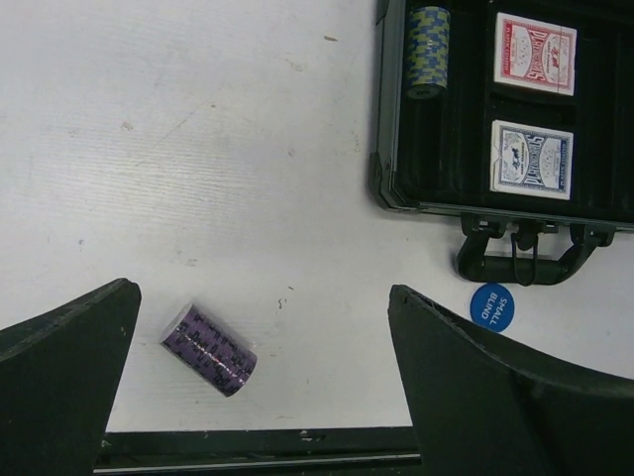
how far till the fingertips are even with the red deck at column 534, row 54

approximately 31.3 centimeters

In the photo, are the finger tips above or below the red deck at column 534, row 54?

below

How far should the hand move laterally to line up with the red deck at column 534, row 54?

24.5 centimeters to the right

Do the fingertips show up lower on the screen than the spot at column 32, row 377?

no

